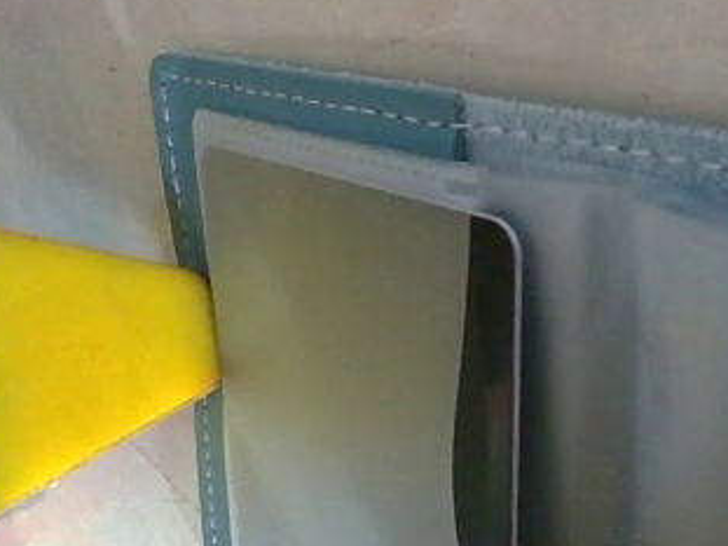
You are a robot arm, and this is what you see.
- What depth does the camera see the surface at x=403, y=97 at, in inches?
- 3.6 in
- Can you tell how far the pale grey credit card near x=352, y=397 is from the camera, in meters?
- 0.110 m
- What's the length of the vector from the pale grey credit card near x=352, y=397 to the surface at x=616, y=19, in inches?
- 2.2 in
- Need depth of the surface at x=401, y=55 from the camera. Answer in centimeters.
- 9.1 cm
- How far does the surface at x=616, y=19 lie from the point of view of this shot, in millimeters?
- 71 mm
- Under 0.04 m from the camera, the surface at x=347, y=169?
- no
